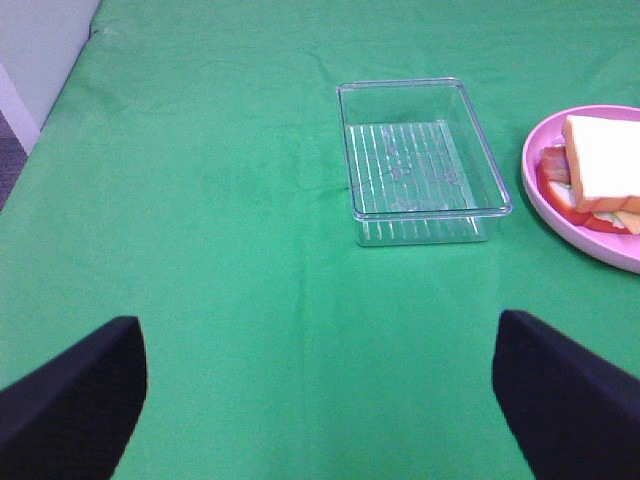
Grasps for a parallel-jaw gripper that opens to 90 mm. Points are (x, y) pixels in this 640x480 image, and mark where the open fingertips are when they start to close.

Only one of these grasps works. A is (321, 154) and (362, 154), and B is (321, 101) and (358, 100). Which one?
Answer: A

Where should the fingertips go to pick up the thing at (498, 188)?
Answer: [[450, 166], [499, 161]]

